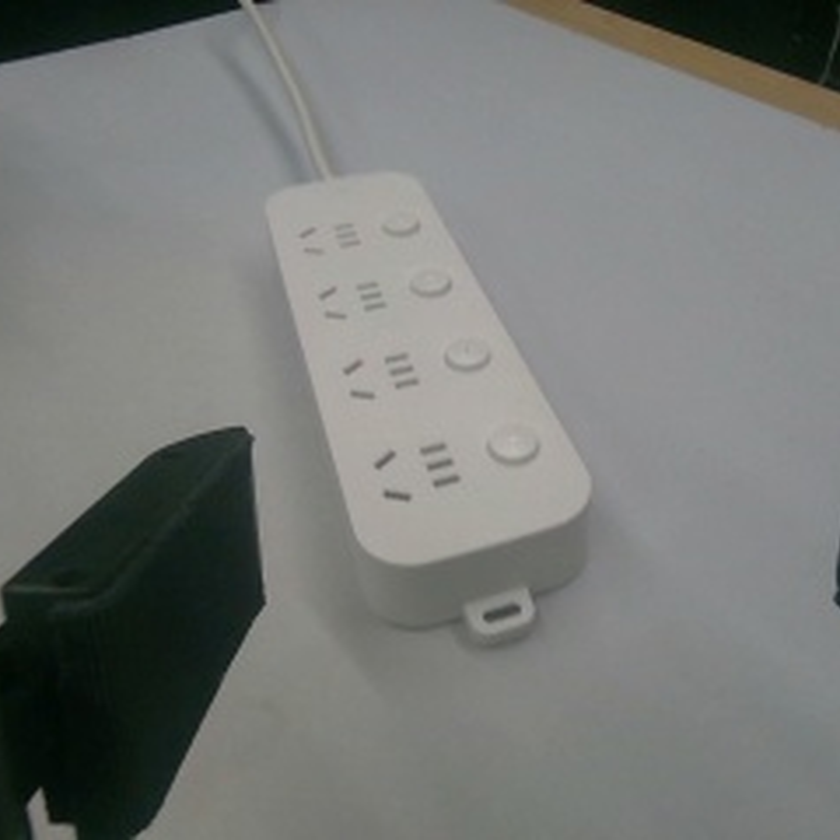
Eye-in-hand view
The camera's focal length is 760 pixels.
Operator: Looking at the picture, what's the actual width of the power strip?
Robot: 6.6 centimeters
